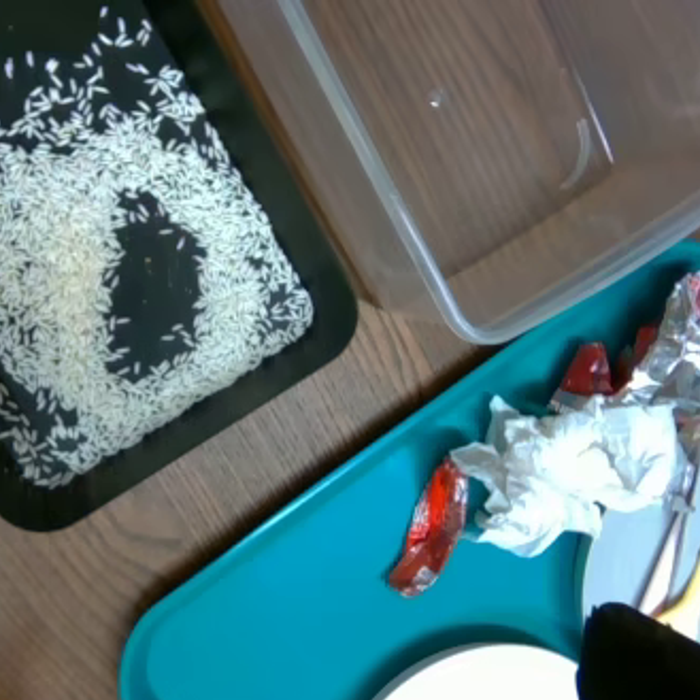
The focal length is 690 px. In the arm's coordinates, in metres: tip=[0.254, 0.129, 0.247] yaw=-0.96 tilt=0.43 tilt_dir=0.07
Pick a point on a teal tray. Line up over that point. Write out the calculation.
Teal tray: at (269, 647)
Going straight down, the gripper lands at: (135, 404)
Offset right in the image ≈ 0.070 m
Offset up in the image ≈ -0.132 m
Image right, in the arm's axes = (cos(yaw), sin(yaw)) = (cos(-0.96), sin(-0.96)) = (0.574, -0.819)
Image up, in the arm's axes = (-sin(yaw), cos(yaw)) = (0.819, 0.574)
Move = offset right * image right + offset up * image up = 0.070 * (0.574, -0.819) + (-0.132) * (0.819, 0.574) = (-0.068, -0.133) m
Goal = tip + move = (0.254, 0.129) + (-0.068, -0.133) = (0.186, -0.004) m
Distance to move = sqrt((-0.068)^2 + (-0.133)^2) = 0.149 m
Already lined up (within 0.02 m)? 0.149 >= 0.02, so no
